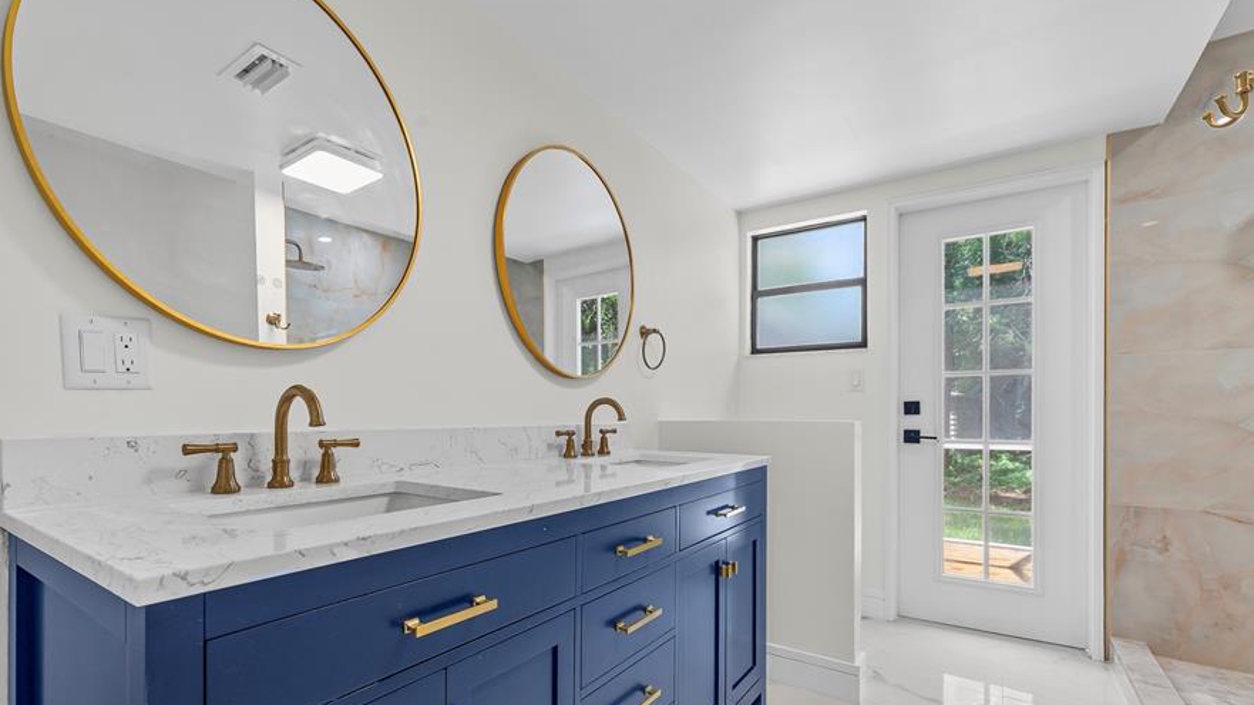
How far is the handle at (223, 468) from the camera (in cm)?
101.0
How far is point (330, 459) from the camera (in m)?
1.158
